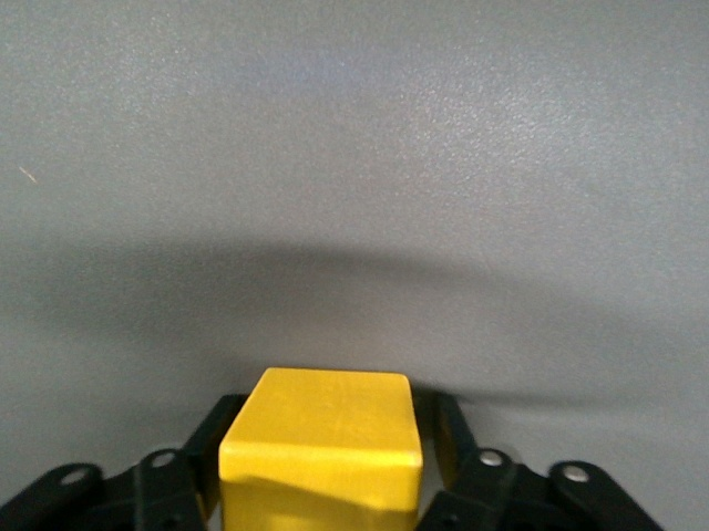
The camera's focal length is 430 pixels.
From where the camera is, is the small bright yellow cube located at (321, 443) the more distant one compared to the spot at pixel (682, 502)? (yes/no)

no

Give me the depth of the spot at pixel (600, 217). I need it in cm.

14.1 cm

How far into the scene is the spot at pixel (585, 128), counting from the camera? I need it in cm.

13.7 cm

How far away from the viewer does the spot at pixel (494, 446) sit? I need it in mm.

152 mm

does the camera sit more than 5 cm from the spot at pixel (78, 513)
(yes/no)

yes

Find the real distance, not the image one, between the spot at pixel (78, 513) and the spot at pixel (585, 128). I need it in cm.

17.5 cm

